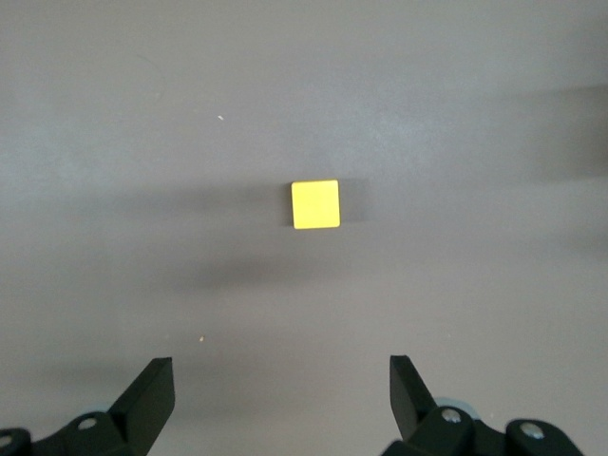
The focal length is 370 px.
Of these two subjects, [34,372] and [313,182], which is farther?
[34,372]

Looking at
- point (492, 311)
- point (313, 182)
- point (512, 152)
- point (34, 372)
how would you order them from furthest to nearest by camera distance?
point (34, 372) → point (492, 311) → point (512, 152) → point (313, 182)

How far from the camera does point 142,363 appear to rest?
1.564 feet

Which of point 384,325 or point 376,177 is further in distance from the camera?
point 384,325

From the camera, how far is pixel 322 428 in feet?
1.59

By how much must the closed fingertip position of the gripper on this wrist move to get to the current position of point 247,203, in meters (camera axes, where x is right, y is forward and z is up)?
(-0.060, 0.276, 0.090)

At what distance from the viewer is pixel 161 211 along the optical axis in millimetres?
444

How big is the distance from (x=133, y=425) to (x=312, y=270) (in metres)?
0.34

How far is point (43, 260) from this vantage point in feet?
1.50

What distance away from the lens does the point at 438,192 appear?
431mm

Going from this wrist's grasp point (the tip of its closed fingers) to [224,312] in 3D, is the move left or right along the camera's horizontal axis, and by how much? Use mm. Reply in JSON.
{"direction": "left", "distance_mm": 92}

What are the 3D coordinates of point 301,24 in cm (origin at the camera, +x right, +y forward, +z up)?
(-0.5, 40.6, 22.8)

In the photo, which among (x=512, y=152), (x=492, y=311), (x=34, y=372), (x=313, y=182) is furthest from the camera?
(x=34, y=372)

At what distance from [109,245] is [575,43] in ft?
1.92

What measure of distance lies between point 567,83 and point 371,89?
0.22 metres

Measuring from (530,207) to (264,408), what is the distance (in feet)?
1.36

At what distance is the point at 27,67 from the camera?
42.1 cm

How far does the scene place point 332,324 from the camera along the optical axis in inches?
18.16

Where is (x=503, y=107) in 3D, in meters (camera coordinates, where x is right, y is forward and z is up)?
(0.224, 0.414, 0.138)

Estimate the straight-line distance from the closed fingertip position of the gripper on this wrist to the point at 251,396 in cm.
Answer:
36.0

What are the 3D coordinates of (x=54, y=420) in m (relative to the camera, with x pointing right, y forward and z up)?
(-0.341, 0.494, -0.259)

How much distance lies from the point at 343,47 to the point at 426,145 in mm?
144

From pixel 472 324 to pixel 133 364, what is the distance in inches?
17.24

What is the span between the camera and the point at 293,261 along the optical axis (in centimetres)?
45.0

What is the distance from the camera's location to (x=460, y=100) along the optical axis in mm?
414

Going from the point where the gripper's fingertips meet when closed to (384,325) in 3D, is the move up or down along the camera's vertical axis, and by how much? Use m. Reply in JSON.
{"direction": "down", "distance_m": 0.060}
